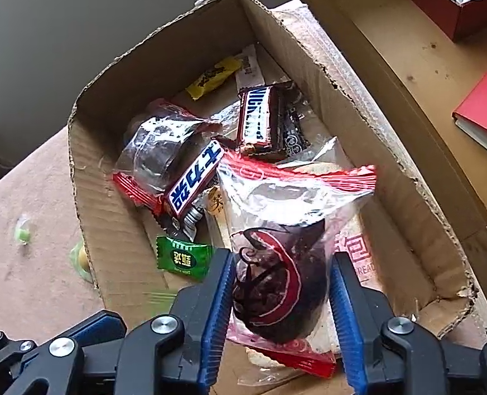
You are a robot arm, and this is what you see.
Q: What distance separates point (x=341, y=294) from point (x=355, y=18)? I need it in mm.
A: 607 mm
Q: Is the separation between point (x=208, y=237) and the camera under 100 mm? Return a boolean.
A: false
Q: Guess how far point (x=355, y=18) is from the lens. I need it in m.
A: 0.551 m
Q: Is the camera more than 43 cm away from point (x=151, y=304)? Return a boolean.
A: false
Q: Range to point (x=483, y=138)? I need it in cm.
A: 40.4 cm
